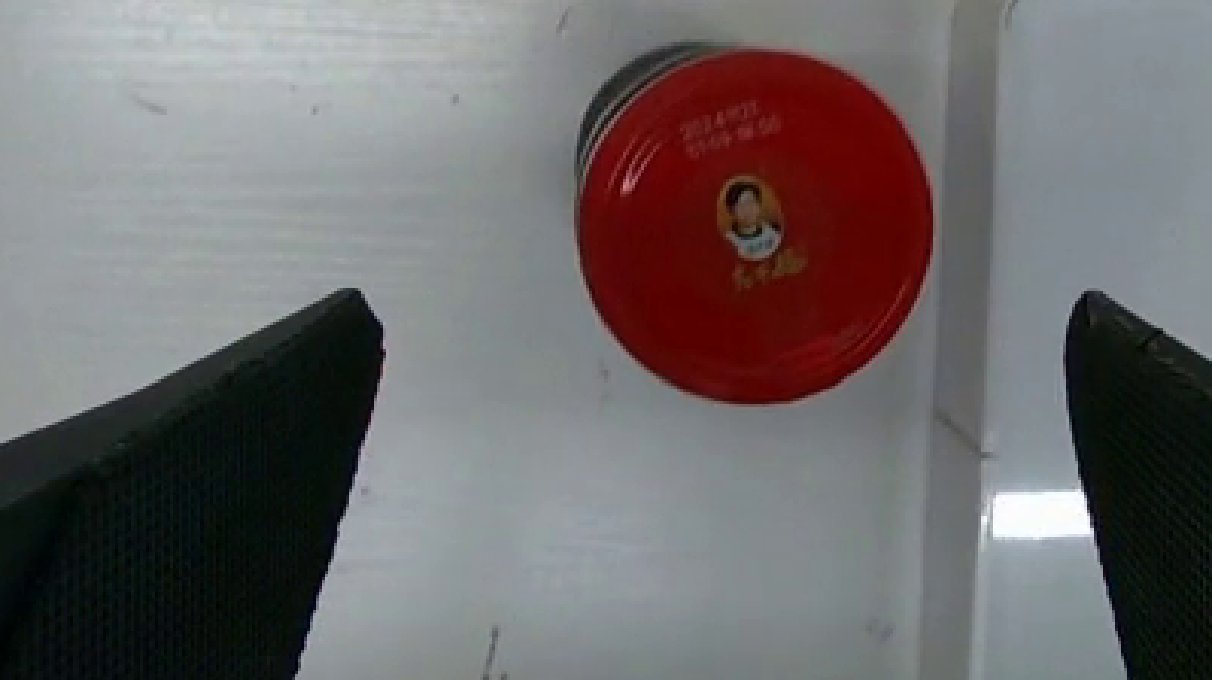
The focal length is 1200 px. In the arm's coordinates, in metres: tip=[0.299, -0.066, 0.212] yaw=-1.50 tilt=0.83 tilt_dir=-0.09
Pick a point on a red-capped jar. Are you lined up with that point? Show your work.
Red-capped jar: pixel (751, 207)
Going straight down, the gripper lands at: (668, 245)
Error right in the picture ≈ 0.015 m
Error up in the picture ≈ 0.007 m
Picture right, in the arm's axes = (cos(yaw), sin(yaw)) = (cos(-1.50), sin(-1.50)) = (0.071, -0.997)
Picture up, in the arm's axes = (-sin(yaw), cos(yaw)) = (0.997, 0.071)
Move = error right × picture right + error up × picture up = 0.015 × (0.071, -0.997) + 0.007 × (0.997, 0.071) = (0.008, -0.014) m
New position = tip + move = (0.299, -0.066) + (0.008, -0.014) = (0.307, -0.080) m
Length of the move = √(0.008² + (-0.014)²) = 0.016 m
Lined up (within 0.02 m)? 0.016 < 0.02, so yes
